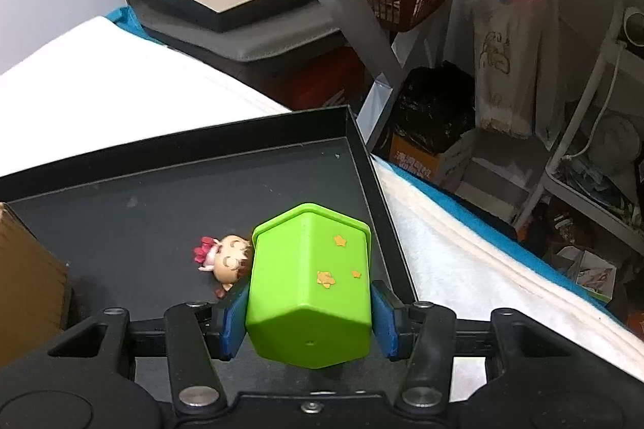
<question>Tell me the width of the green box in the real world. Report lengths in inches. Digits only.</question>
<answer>1.6</answer>
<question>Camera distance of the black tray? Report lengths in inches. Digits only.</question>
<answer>11.8</answer>
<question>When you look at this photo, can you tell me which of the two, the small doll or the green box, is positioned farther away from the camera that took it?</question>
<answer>small doll</answer>
